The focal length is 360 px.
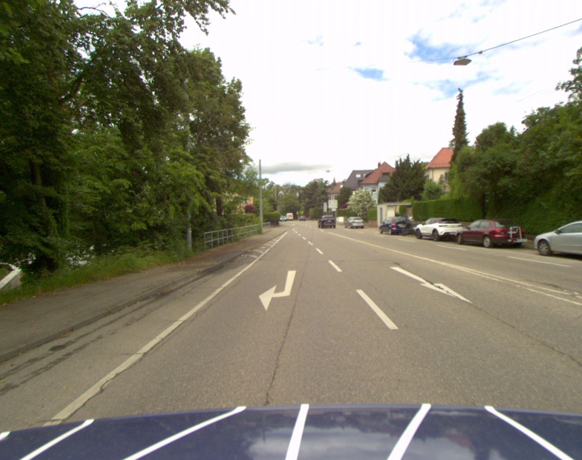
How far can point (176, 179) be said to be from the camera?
14.6 m

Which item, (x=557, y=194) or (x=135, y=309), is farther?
(x=557, y=194)

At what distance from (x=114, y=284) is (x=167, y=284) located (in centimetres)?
141

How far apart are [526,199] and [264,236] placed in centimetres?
2052

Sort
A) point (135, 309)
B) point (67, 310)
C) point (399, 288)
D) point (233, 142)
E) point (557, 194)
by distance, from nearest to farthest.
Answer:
point (67, 310)
point (135, 309)
point (399, 288)
point (557, 194)
point (233, 142)

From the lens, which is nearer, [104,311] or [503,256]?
[104,311]

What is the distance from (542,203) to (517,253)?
5.15 meters

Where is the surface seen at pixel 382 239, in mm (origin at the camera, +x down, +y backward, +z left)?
(621, -24905, -6421)

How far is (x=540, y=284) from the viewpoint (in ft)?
27.5

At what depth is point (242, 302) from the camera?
7764 mm

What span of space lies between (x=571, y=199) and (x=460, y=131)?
16260mm

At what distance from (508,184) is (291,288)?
1497cm

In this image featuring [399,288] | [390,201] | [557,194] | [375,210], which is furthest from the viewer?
[390,201]

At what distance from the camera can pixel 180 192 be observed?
14.6 m

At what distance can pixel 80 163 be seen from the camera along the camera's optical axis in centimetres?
930

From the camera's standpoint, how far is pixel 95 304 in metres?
7.70

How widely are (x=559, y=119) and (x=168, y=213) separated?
57.9 ft

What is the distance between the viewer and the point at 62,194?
33.0ft

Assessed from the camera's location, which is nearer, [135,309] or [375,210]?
[135,309]

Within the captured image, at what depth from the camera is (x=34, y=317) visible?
6648 millimetres

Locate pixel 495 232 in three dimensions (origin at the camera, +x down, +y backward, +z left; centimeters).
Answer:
(13, -1667, -974)

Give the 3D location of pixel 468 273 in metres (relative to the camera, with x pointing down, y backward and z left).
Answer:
(1.24, -10.20, -5.14)

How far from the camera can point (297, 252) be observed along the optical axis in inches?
717
